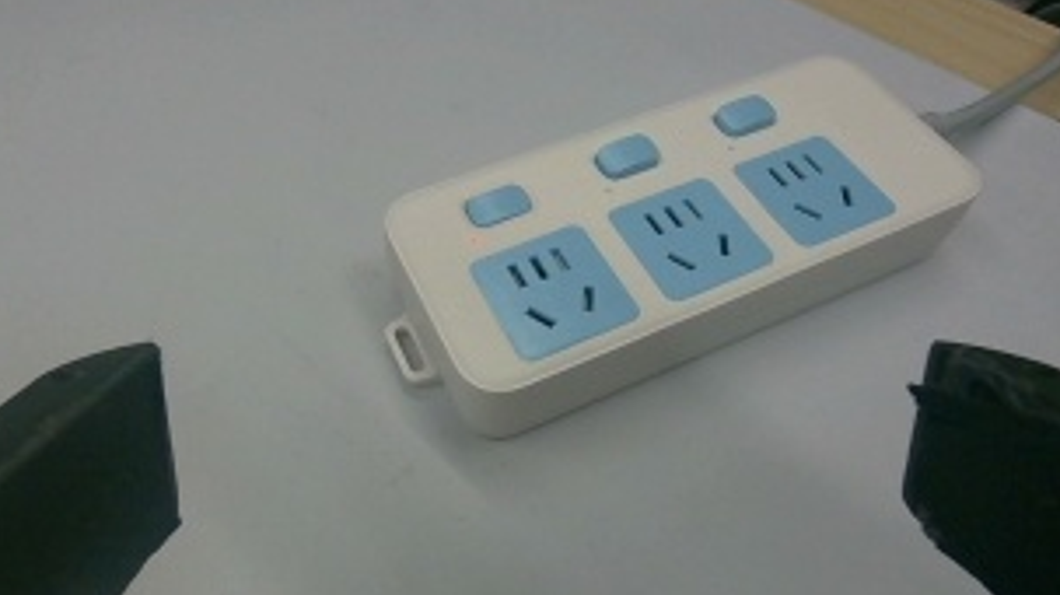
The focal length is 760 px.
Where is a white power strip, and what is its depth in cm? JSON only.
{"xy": [592, 260], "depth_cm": 20.1}
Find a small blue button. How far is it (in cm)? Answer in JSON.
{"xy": [746, 113], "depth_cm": 22.8}
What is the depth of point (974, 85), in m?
0.281
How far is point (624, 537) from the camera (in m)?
0.190
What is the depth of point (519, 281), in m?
0.198
